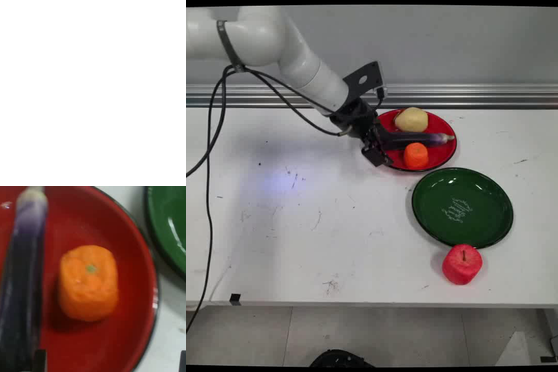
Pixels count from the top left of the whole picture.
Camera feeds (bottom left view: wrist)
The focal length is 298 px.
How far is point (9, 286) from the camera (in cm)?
25.5
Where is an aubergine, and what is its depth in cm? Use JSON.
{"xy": [19, 295], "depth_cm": 25.2}
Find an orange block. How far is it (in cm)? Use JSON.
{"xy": [88, 283], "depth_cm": 23.6}
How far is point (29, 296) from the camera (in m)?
0.253
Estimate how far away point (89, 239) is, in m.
0.301
